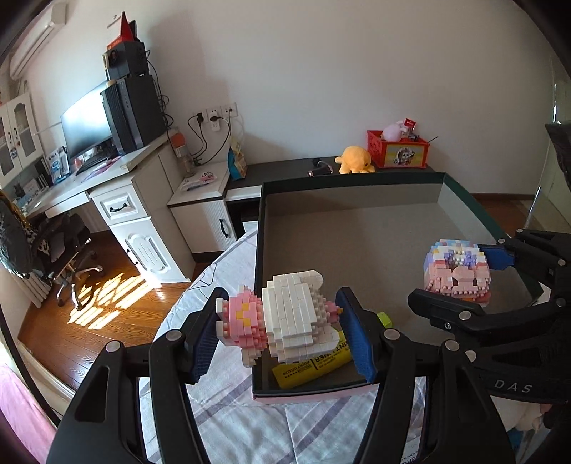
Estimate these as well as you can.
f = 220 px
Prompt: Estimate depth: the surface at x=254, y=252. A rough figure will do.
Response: About 262 millimetres.

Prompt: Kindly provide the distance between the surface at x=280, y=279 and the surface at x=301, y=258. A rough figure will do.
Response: About 139 millimetres.

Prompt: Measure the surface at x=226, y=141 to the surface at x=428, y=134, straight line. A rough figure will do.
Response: About 1311 millimetres.

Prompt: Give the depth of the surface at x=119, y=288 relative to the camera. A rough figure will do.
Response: About 1154 millimetres.

